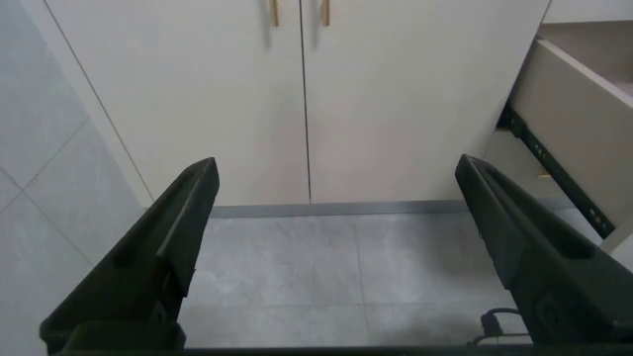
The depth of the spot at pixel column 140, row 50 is twenty-three inches.
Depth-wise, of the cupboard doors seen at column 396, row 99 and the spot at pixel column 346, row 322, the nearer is the cupboard doors seen at column 396, row 99.
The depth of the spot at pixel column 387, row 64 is twenty-four inches.
